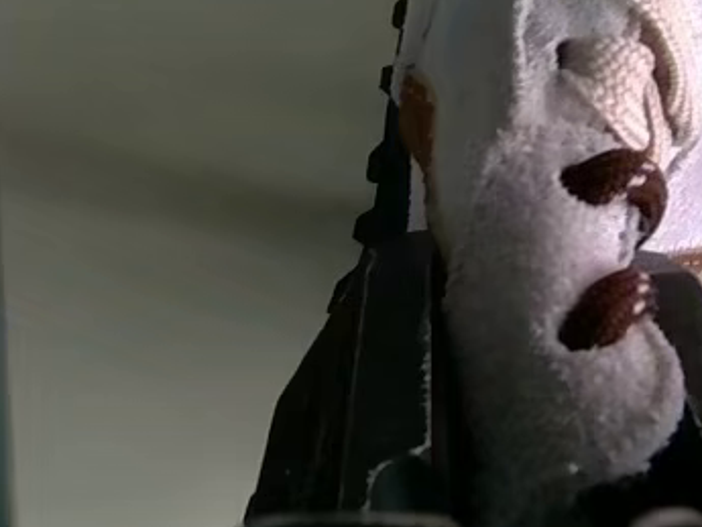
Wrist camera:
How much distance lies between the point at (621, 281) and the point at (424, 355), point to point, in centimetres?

1.8cm

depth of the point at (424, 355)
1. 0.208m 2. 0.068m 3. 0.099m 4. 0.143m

2

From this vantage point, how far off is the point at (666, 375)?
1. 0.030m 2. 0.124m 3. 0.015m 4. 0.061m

4

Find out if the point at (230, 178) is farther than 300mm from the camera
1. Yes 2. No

2

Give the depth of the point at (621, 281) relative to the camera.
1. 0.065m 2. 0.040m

1

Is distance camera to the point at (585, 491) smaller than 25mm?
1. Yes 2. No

2

